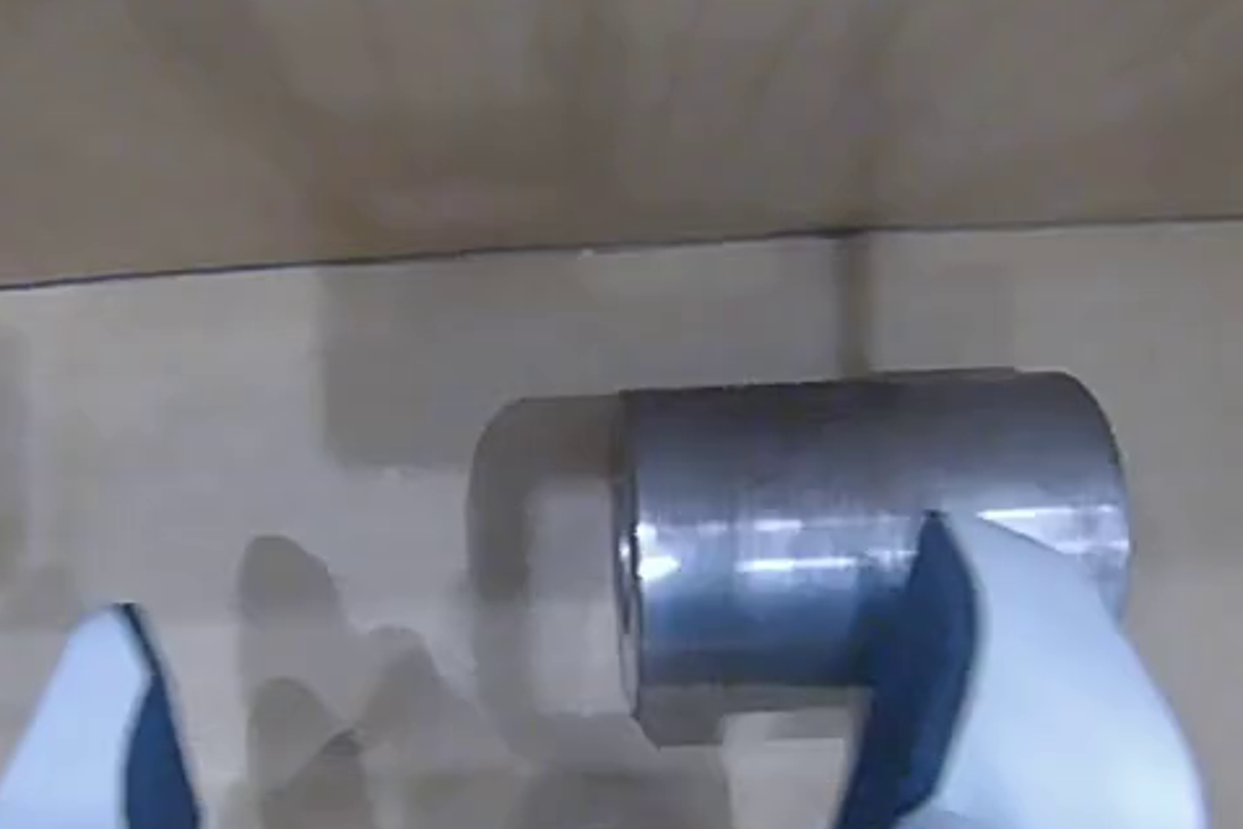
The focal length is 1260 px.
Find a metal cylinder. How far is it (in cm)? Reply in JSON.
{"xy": [765, 518], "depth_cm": 13.2}
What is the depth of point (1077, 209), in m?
0.153
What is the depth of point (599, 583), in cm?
16.6
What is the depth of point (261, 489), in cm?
16.5
